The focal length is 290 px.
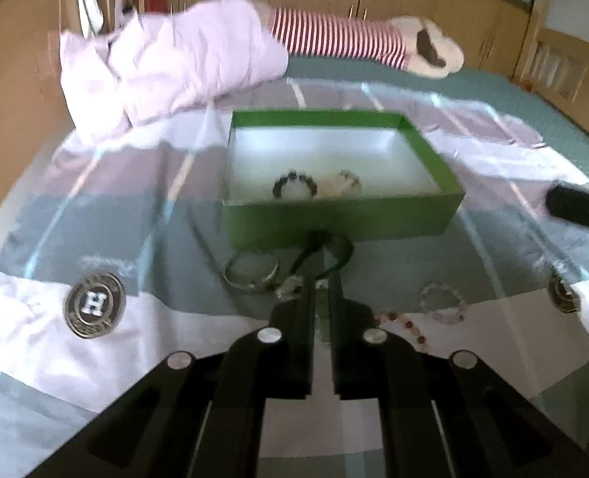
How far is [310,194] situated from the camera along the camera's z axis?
38.5 cm

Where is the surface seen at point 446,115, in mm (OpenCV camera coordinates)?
(381, -304, 613)

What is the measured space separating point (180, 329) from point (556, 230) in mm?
585

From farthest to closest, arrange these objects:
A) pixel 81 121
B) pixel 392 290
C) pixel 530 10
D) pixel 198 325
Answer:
1. pixel 530 10
2. pixel 81 121
3. pixel 392 290
4. pixel 198 325

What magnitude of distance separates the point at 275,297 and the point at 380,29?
1.045 m

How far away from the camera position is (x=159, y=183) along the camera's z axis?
37.1 centimetres

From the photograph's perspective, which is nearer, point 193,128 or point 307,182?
point 307,182

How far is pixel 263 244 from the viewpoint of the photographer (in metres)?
0.317

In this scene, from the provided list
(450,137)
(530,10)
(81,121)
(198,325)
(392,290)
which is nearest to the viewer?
(198,325)

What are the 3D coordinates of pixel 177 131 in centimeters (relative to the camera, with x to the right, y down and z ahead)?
(-21.7, -18.9, 47.3)

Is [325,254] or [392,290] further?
[325,254]

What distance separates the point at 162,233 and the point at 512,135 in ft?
2.767

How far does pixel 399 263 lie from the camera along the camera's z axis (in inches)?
12.59

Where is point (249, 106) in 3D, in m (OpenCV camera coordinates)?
(-0.098, -0.270, 0.554)

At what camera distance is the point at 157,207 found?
0.338 m

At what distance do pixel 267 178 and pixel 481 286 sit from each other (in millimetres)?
319

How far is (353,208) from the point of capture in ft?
0.952

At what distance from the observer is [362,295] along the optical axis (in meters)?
0.292

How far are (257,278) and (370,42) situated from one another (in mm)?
964

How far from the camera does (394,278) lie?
12.06 inches

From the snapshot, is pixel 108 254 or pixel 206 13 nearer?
pixel 108 254

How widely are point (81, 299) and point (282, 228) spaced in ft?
0.799

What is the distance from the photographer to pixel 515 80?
3.576 ft
